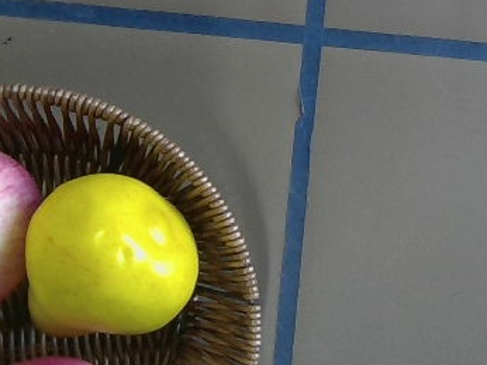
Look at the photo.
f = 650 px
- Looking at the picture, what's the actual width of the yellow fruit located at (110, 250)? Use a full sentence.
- A grasp on the yellow fruit located at (110, 250) requires a jaw opening of about 71 millimeters.
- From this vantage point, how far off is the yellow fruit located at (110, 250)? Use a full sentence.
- From where the picture was taken, the yellow fruit located at (110, 250) is about 268 millimeters away.
